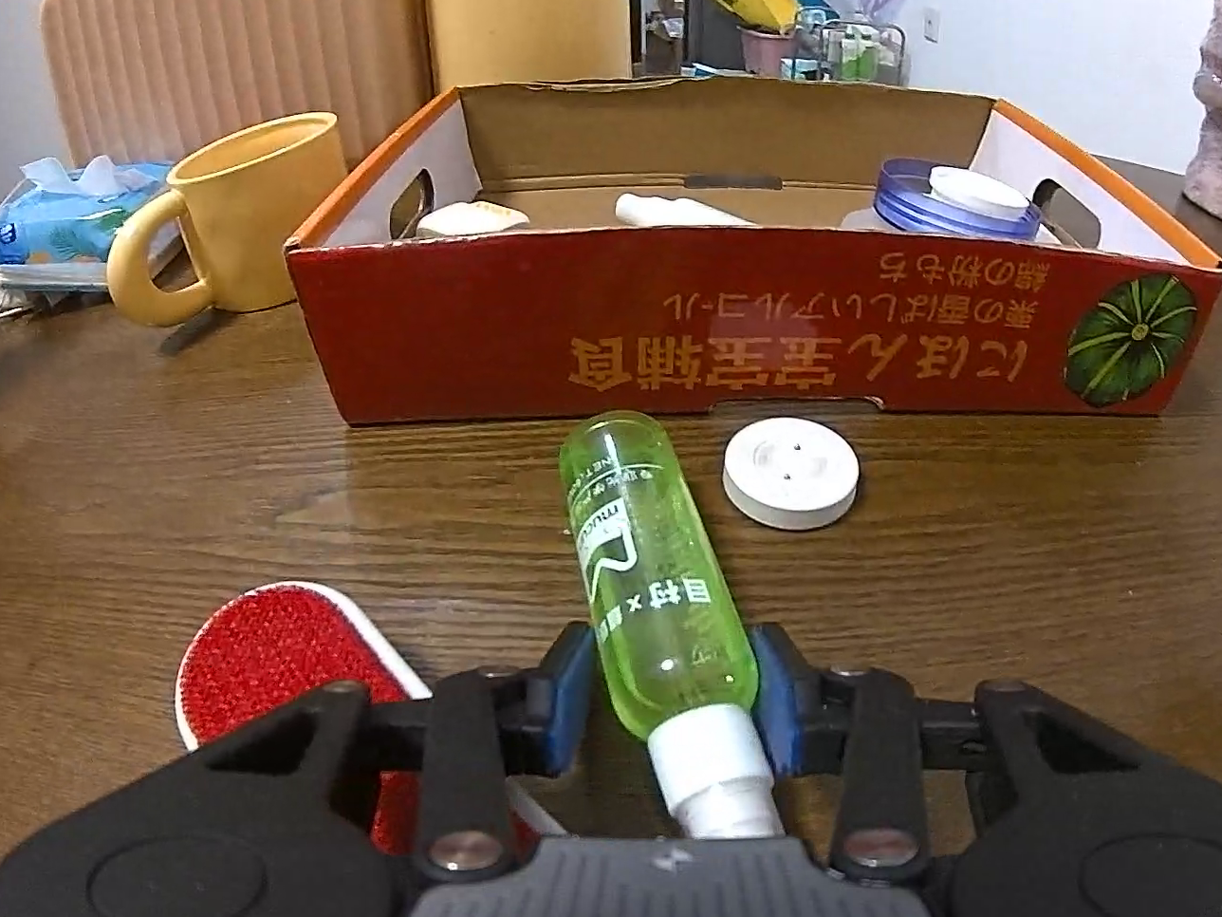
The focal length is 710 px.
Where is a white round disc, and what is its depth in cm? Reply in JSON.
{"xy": [790, 474], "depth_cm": 20.6}
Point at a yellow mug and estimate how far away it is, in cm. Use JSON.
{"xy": [250, 215], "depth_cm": 27.3}
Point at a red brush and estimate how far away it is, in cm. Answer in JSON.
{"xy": [285, 663], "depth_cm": 13.3}
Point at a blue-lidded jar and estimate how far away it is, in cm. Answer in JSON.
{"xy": [903, 201], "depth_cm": 23.7}
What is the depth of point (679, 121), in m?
0.375
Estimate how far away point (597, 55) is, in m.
0.407
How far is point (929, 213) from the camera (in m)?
0.228
